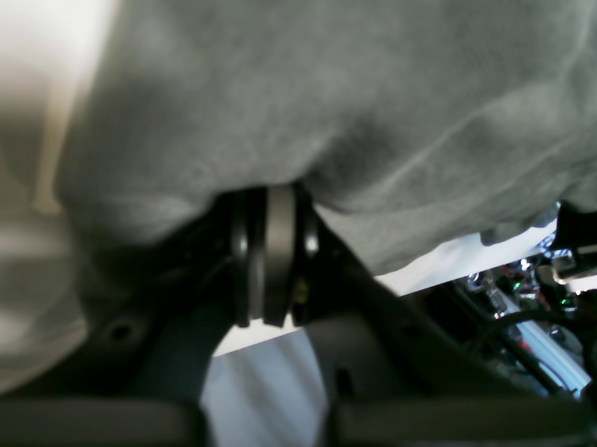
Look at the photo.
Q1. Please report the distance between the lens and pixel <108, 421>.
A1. 3.7 cm.

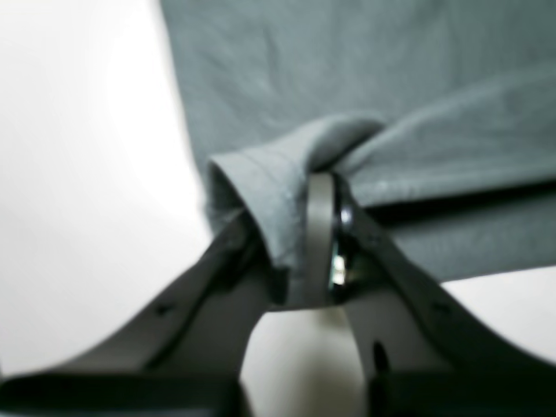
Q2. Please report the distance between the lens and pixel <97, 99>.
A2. 21.7 cm.

